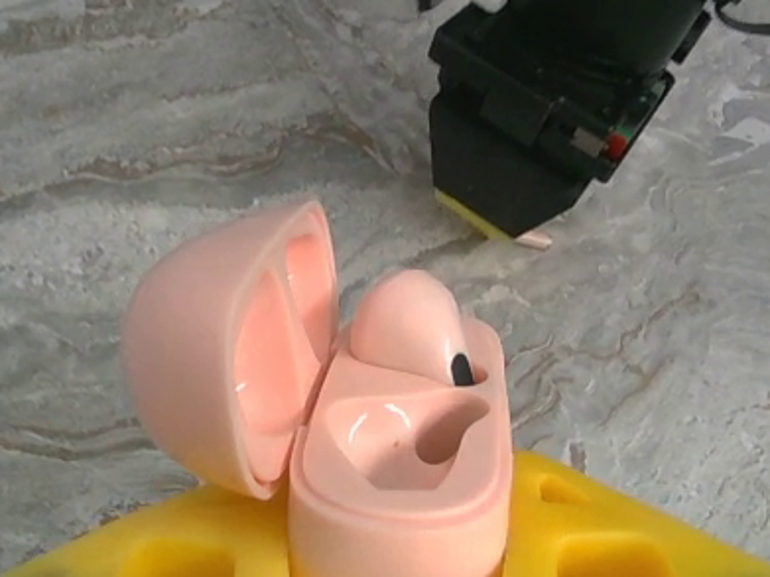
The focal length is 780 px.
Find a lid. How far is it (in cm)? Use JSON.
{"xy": [231, 321], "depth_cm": 6.3}
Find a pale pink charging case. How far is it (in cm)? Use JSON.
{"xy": [249, 383], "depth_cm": 6.9}
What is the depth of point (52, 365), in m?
0.248
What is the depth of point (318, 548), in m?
0.064
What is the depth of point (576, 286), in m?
0.309
